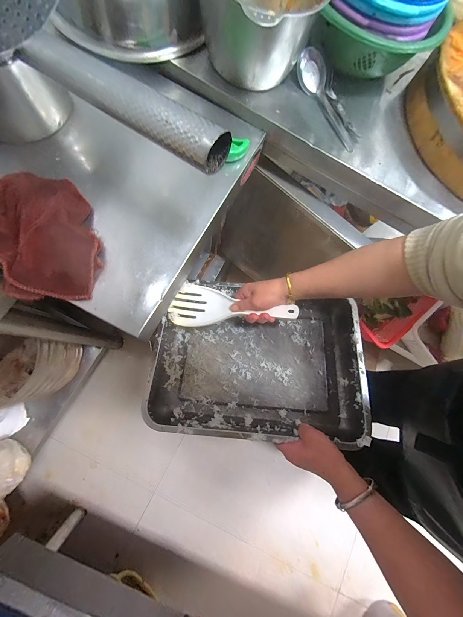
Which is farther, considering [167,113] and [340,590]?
[340,590]

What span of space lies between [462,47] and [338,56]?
19.3 centimetres

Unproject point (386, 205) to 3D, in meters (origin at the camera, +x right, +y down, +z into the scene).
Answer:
(0.259, -0.173, 0.402)

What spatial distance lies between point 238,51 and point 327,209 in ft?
0.887

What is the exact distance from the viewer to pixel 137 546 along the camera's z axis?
89.0 cm

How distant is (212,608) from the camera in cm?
86.8

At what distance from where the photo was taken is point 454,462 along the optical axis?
410 mm

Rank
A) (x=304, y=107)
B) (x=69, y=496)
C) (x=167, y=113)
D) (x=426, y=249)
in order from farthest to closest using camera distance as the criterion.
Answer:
1. (x=69, y=496)
2. (x=304, y=107)
3. (x=426, y=249)
4. (x=167, y=113)

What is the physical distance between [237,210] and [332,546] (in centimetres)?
127.5

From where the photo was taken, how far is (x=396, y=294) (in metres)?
0.333

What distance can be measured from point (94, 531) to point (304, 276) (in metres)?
1.139

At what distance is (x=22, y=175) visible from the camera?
291mm

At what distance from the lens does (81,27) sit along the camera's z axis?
1.175 feet

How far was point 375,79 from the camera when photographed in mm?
425

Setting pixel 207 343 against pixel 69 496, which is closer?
pixel 207 343

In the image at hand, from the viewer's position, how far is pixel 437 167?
40.0cm

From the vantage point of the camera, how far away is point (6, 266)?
10.45 inches

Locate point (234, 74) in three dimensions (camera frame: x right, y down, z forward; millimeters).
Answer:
(5, -352, 360)

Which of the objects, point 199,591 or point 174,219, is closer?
point 174,219

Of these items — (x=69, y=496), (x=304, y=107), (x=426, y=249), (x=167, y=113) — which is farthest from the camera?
(x=69, y=496)

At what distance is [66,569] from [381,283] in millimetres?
809

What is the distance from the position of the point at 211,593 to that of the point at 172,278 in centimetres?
125.8

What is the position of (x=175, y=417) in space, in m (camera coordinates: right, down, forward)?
(-0.102, 0.199, 0.436)
